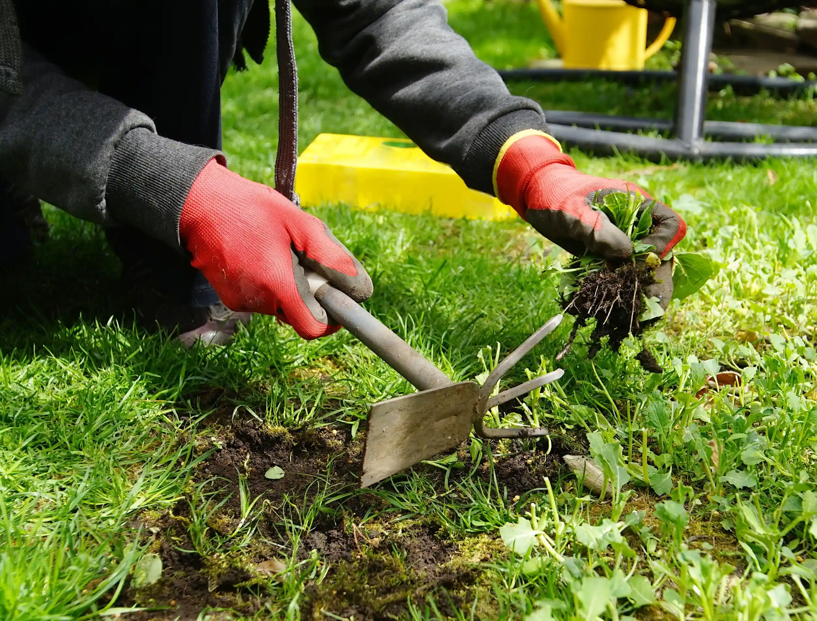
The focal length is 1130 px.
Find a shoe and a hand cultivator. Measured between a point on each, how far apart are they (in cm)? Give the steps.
Shoe: pixel (216, 327), depth ≈ 116.7 cm
Hand cultivator: pixel (433, 400), depth ≈ 91.2 cm
Difference across the image ≈ 22.5 cm
Depth difference = 116.7 − 91.2 = 25.5 cm
Distance = √(difference across the image² + depth difference²) = √(22.5² + 25.5²) = 34.0 cm
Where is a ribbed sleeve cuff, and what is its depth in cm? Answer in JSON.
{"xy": [154, 181], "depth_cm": 97.3}
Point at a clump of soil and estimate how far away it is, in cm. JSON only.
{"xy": [612, 309], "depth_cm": 101.1}
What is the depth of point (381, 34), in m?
1.15
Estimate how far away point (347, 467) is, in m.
0.99
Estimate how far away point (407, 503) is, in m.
0.94
